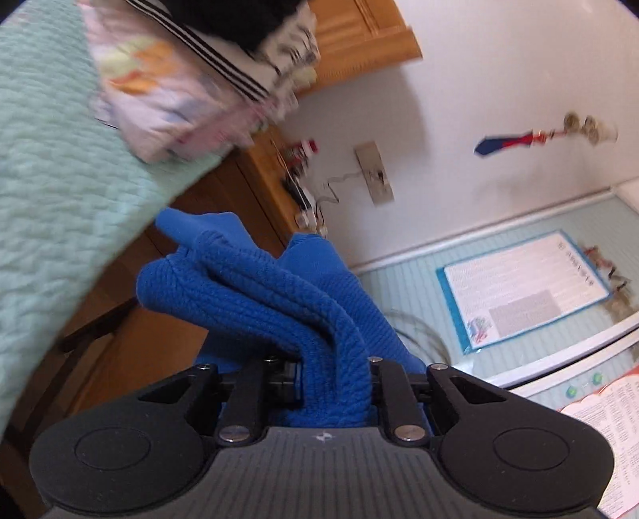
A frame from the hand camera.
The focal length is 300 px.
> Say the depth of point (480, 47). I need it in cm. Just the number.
74.9
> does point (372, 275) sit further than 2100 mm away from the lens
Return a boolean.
false
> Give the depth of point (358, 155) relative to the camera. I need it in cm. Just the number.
112.4
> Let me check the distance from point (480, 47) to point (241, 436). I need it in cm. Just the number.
127.5
